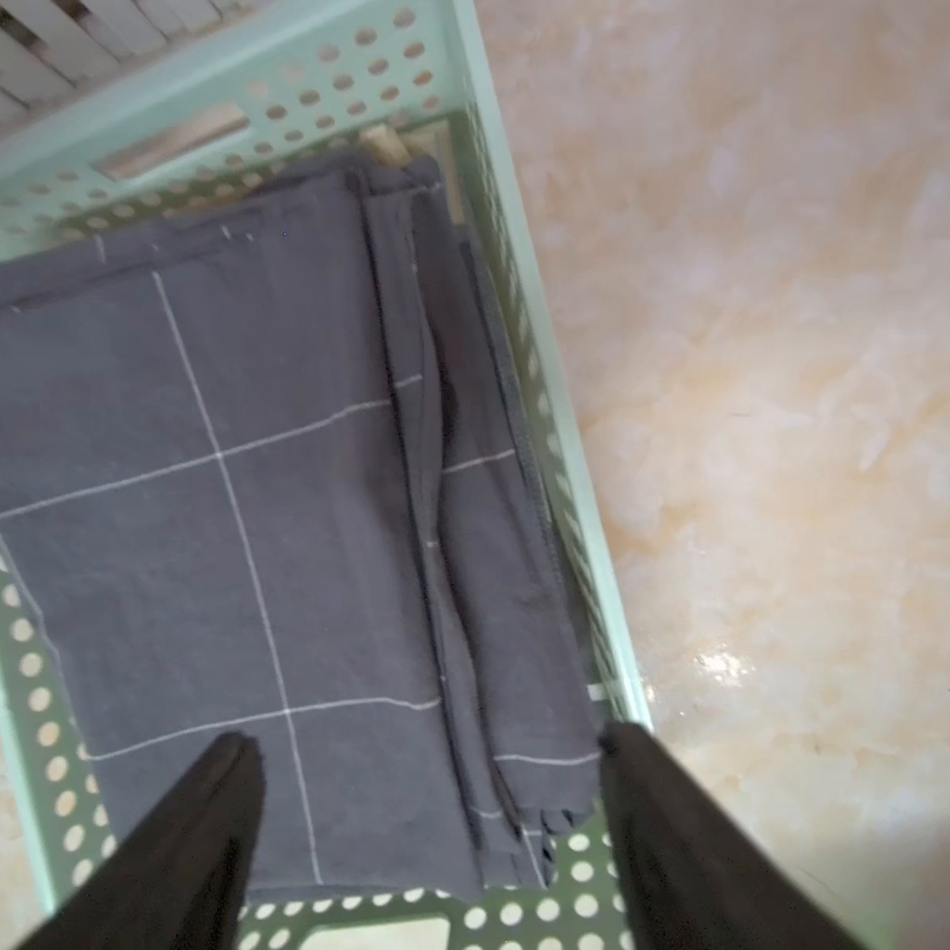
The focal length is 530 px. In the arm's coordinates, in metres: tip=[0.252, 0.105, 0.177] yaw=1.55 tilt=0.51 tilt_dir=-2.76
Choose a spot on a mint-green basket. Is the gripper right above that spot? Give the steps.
Mint-green basket: pixel (321, 67)
Spot straight below the gripper: (482, 615)
Offset right in the picture ~ -0.061 m
Offset up in the picture ~ 0.193 m
Picture right, in the arm's axes = (cos(yaw), sin(yaw)) = (cos(1.55), sin(1.55)) = (0.021, 1.000)
Picture up, in the arm's axes = (-sin(yaw), cos(yaw)) = (-1.000, 0.021)
Move = offset right * picture right + offset up * picture up = -0.061 * (0.021, 1.000) + 0.193 * (-1.000, 0.021) = (-0.194, -0.057) m
Goal = tip + move = (0.252, 0.105) + (-0.194, -0.057) = (0.058, 0.048) m
Distance to move = sqrt((-0.194)**2 + (-0.057)**2) = 0.202 m
Lined up (within 0.02 m)? 0.202 >= 0.02, so no
